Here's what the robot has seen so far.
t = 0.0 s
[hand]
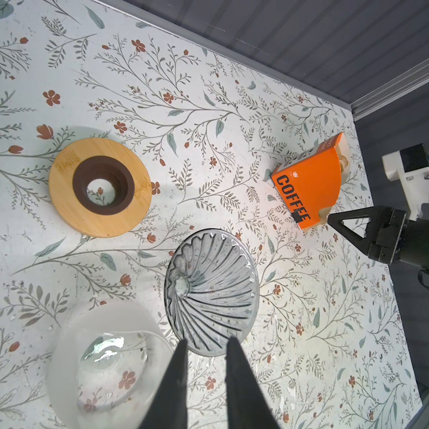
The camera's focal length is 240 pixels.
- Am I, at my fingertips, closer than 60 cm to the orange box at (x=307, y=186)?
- Yes.
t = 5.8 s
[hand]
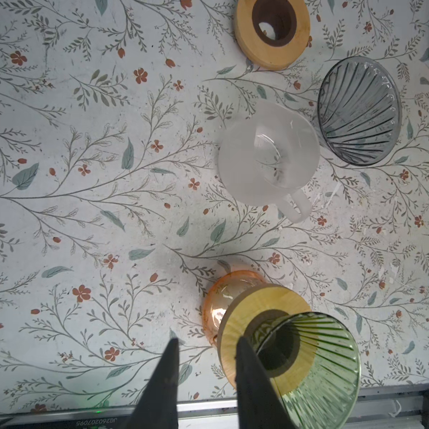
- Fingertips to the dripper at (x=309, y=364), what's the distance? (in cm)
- Roughly 18.0 cm.
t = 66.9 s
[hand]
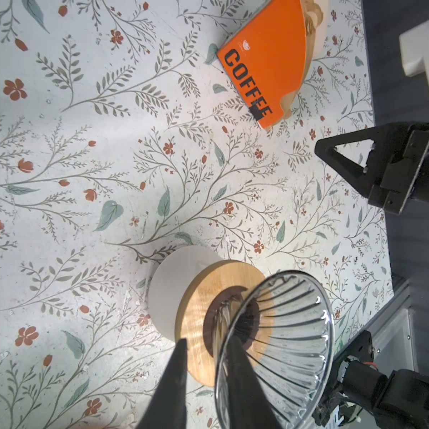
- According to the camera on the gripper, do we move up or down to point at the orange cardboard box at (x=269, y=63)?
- Up.
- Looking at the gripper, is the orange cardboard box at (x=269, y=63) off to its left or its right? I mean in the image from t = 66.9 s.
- Right.
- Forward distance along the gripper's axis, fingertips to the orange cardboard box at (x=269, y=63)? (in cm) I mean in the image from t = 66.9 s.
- Roughly 25.4 cm.
